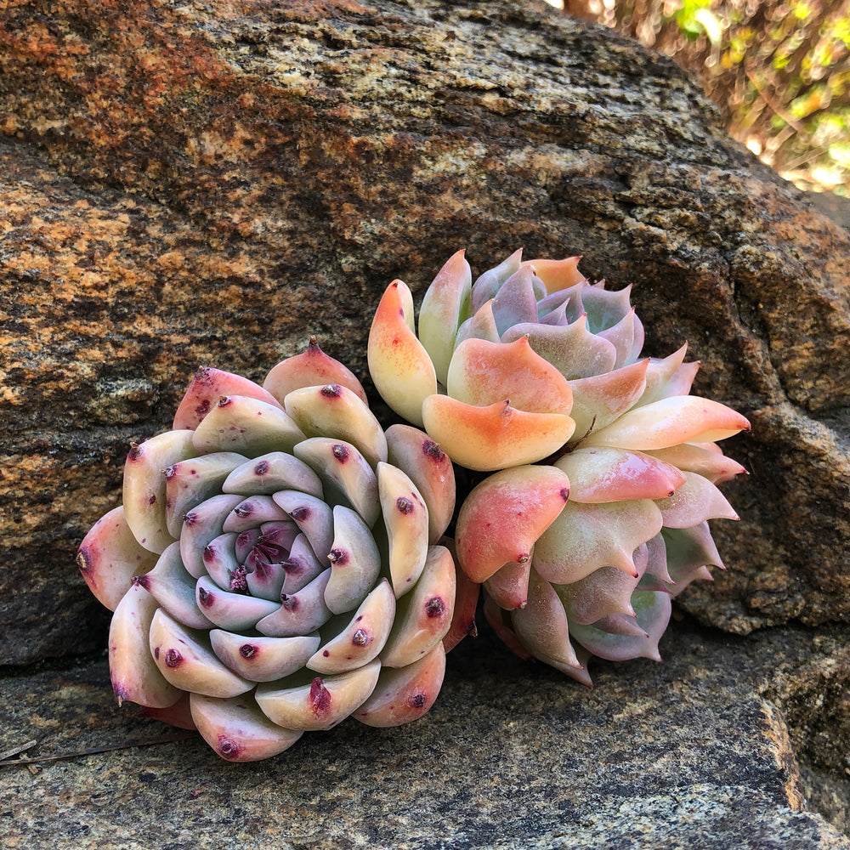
1. What's the depth to the cluster of succulents at 363,512?
approximately 0.212 meters
2. What's the depth to the surface at 252,508?
approximately 0.212 meters
3. What's the depth to the surface at 609,417?
approximately 0.227 meters
4. What's the depth to the surface at 495,382?
approximately 0.218 meters
5. What's the depth to the surface at 342,571?
approximately 0.204 meters
6. Kindly provide the distance between the surface at 495,382 and the cluster of succulents at 363,512.
approximately 0.035 meters
7. how far is the surface at 252,508 from the surface at 609,417 in real life
approximately 0.071 meters
